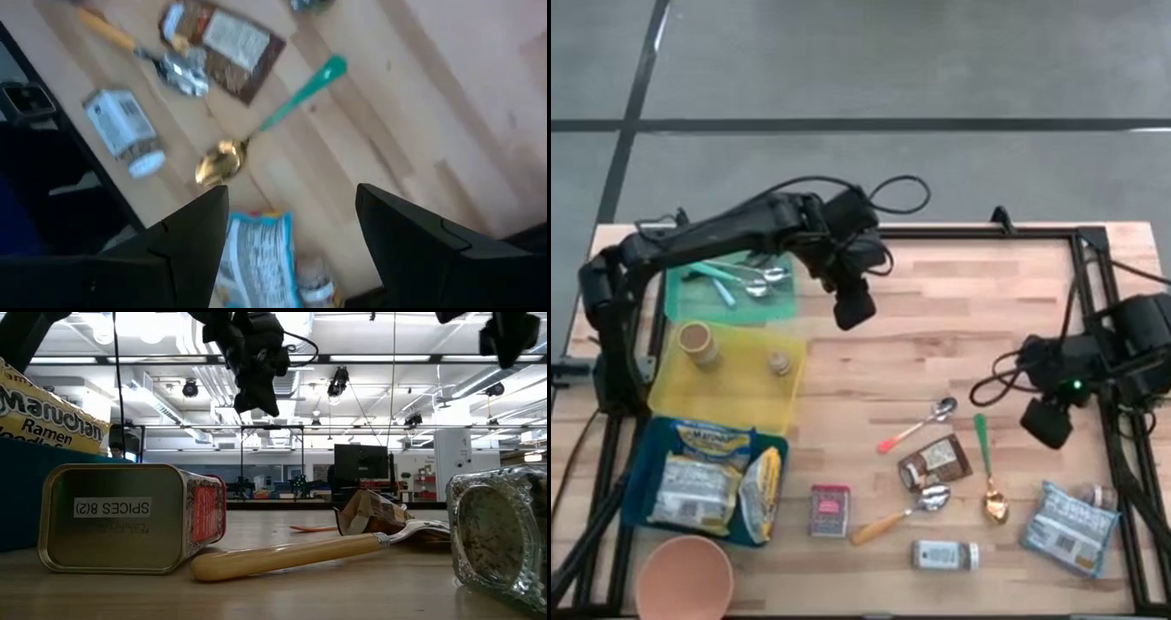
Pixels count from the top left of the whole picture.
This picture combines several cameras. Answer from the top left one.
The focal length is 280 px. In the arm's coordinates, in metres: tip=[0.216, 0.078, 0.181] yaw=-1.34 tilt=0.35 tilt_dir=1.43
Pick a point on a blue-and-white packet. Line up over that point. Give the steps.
Blue-and-white packet: pixel (256, 256)
Spot straight below the gripper: (343, 129)
Offset right in the image ≈ -0.075 m
Offset up in the image ≈ -0.128 m
Image right, in the arm's axes = (cos(yaw), sin(yaw)) = (cos(-1.34), sin(-1.34)) = (0.229, -0.973)
Image up, in the arm's axes = (-sin(yaw), cos(yaw)) = (0.973, 0.229)
Move = offset right · image right + offset up · image up = -0.075 · (0.229, -0.973) + (-0.128) · (0.973, 0.229) = (-0.142, 0.044) m
Target = tip + move = (0.216, 0.078) + (-0.142, 0.044) = (0.074, 0.122) m
Length of the move = √((-0.142)² + 0.044²) = 0.149 m
Lined up already (within 0.02 m)? 0.149 ≥ 0.02, so no
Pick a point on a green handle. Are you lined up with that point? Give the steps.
Green handle: pixel (282, 116)
Spot straight below the gripper: (343, 129)
Offset right in the image ≈ -0.063 m
Offset up in the image ≈ 0.012 m
Image right, in the arm's axes = (cos(yaw), sin(yaw)) = (cos(-1.34), sin(-1.34)) = (0.229, -0.973)
Image up, in the arm's axes = (-sin(yaw), cos(yaw)) = (0.973, 0.229)
Move = offset right · image right + offset up · image up = -0.063 · (0.229, -0.973) + 0.012 · (0.973, 0.229) = (-0.003, 0.064) m
Target = tip + move = (0.216, 0.078) + (-0.003, 0.064) = (0.213, 0.142) m
Length of the move = √((-0.003)² + 0.064²) = 0.064 m
Lined up (within 0.02 m)? 0.064 ≥ 0.02, so no
